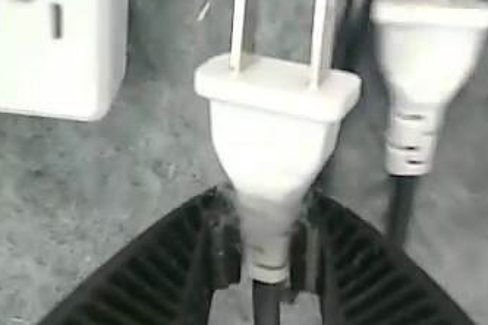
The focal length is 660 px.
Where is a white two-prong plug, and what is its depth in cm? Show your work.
Position in the image: (431, 35)
Edge pixels: (377, 48), (481, 48)
Size in pixels = 481 - 377 = 104 px
Real size ~ 2.1 cm
Distance from the camera = focal length * real size / size in pixels = 660 * 2.1 / 104 = 13.3 cm
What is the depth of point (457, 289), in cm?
16.4
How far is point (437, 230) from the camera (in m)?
0.16
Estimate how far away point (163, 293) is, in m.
0.10
